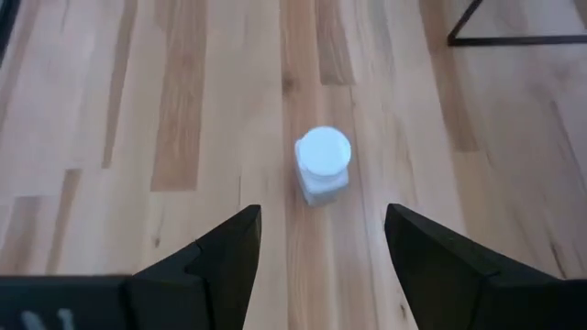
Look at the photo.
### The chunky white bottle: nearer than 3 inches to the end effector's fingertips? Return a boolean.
false

